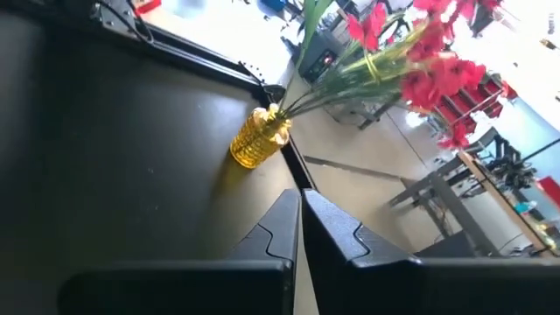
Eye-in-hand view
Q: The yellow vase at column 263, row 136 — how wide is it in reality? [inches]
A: 2.6in, roughly.
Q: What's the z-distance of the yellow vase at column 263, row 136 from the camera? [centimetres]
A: 43.2cm or so.
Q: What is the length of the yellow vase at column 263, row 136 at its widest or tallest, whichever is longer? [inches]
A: Roughly 3.8in.
